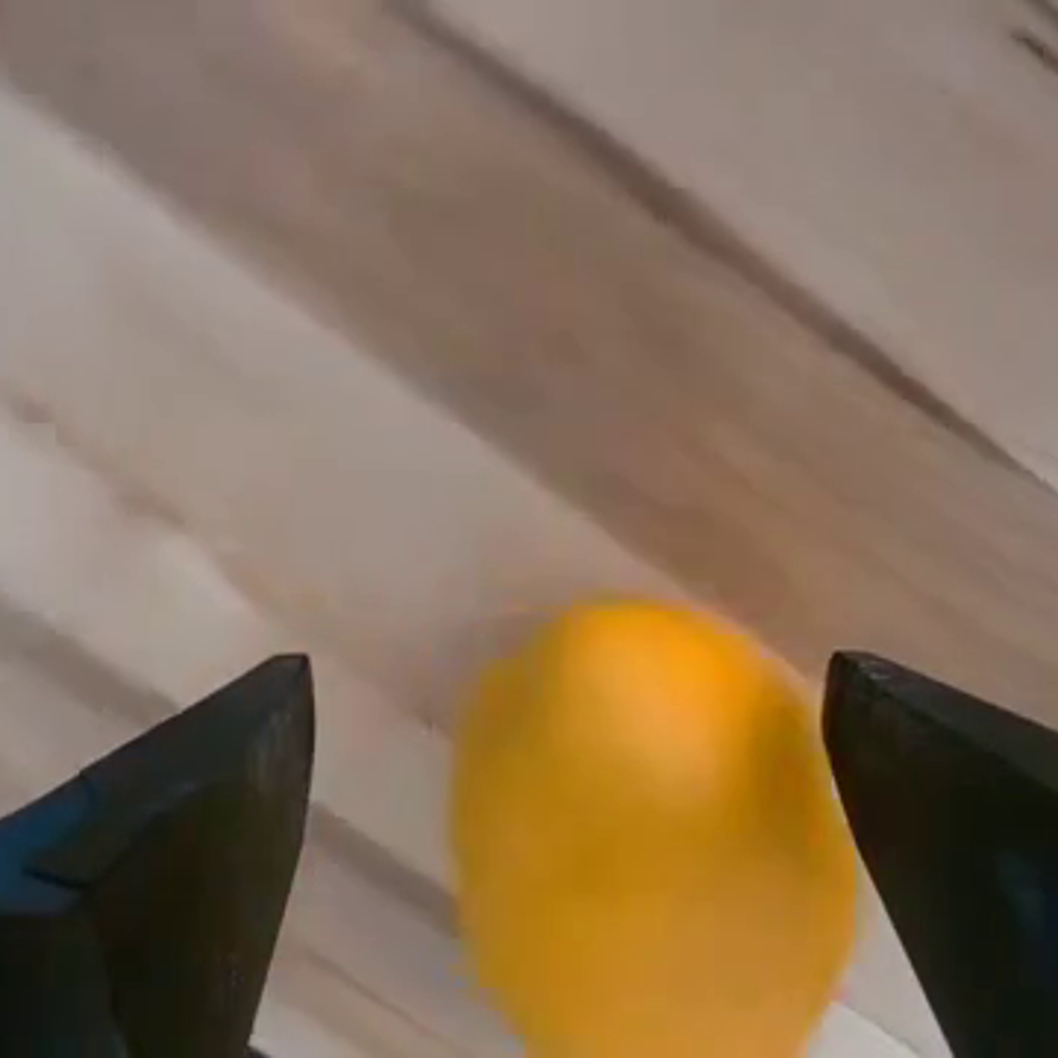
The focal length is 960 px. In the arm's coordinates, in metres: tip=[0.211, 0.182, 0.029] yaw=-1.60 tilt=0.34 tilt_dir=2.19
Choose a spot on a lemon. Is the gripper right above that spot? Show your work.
Lemon: at (650, 830)
Spot straight below the gripper: (638, 523)
Offset right in the picture ≈ 0.009 m
Offset up in the picture ≈ -0.024 m
Picture right, in the arm's axes = (cos(yaw), sin(yaw)) = (cos(-1.60), sin(-1.60)) = (-0.029, -1.000)
Picture up, in the arm's axes = (-sin(yaw), cos(yaw)) = (1.000, -0.029)
Move = offset right * picture right + offset up * picture up = 0.009 * (-0.029, -1.000) + (-0.024) * (1.000, -0.029) = (-0.024, -0.008) m
New position = tip + move = (0.211, 0.182) + (-0.024, -0.008) = (0.187, 0.174) m
Length of the move = sqrt((-0.024)^2 + (-0.008)^2) = 0.025 m
Lined up (within 0.02 m)? 0.025 >= 0.02, so no
